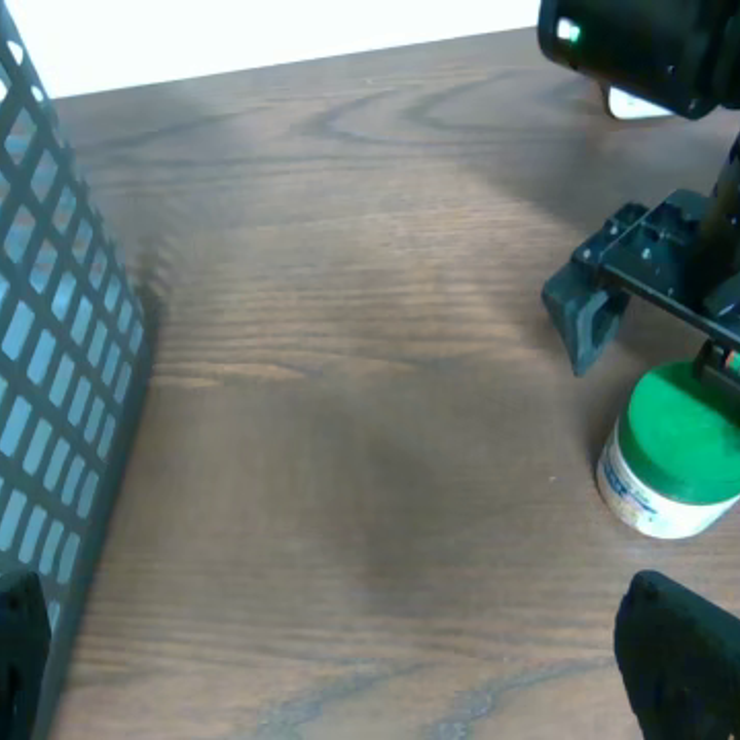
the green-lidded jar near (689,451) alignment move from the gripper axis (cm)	16 to the right, 9 down
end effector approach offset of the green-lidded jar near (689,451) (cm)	18
